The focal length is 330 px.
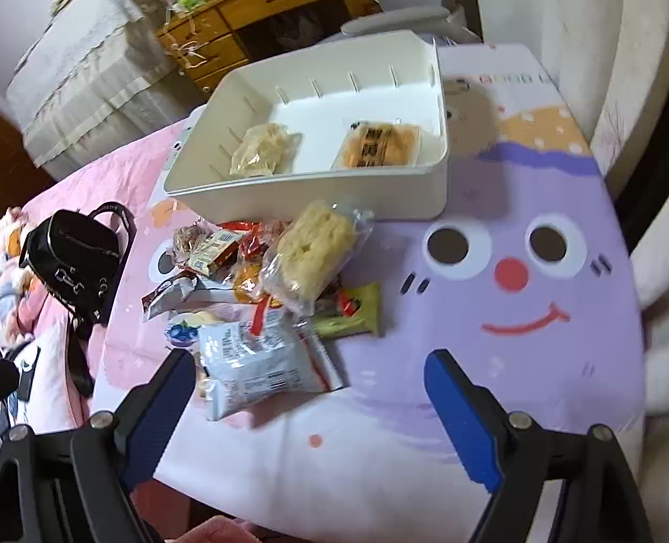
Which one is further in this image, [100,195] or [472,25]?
[100,195]

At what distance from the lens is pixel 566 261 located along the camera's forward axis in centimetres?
24.7

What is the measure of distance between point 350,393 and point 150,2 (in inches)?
70.21

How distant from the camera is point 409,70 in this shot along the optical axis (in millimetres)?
373

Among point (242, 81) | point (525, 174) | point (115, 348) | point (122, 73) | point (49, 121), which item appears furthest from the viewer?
point (49, 121)

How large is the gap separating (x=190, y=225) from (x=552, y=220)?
17.62 inches

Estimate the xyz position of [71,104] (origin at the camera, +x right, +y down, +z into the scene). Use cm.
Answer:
(-145.2, -93.6, 120.1)

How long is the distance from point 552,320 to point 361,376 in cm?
17.5

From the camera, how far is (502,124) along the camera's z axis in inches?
12.90

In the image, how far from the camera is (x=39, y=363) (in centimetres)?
50.8

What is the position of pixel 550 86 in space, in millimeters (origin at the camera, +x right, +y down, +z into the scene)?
(306, -250, 325)

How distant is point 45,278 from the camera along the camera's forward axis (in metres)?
0.512

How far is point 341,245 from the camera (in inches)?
10.39

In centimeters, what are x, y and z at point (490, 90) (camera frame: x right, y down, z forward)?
(21.4, -23.9, 35.4)

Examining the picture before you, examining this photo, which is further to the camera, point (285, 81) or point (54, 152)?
point (54, 152)

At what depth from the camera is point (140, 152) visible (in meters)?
0.844

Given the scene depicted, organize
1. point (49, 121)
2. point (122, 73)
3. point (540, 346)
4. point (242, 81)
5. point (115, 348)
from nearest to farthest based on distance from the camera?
point (540, 346) → point (115, 348) → point (242, 81) → point (122, 73) → point (49, 121)

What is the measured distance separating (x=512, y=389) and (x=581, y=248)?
0.147 metres

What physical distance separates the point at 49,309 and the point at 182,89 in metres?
1.200

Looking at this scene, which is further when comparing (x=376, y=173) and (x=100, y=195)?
(x=100, y=195)

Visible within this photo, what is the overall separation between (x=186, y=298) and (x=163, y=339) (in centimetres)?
7.5

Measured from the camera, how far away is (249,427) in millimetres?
283

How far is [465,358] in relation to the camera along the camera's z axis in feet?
0.819
